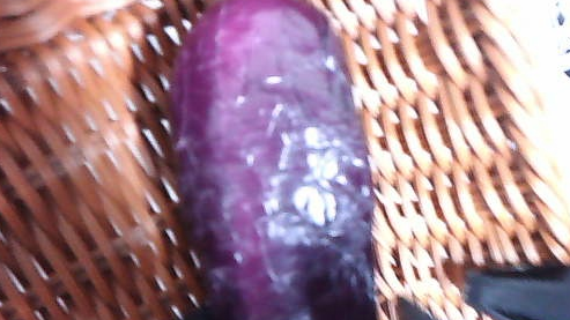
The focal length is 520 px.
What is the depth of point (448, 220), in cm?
15.2
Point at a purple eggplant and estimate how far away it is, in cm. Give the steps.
Pixel: (276, 191)
Opposite edges: (194, 247), (370, 228)
Size in pixels = √((370 - 194)² + (247 - 228)²) = 177 px
True size ≈ 3.5 cm
Distance = focal length × true size / size in pixels = 520 × 3.5 / 177 = 10.3 cm
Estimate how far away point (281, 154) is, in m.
0.10
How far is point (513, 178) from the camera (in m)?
0.14
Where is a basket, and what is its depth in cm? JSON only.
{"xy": [63, 263], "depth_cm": 12.6}
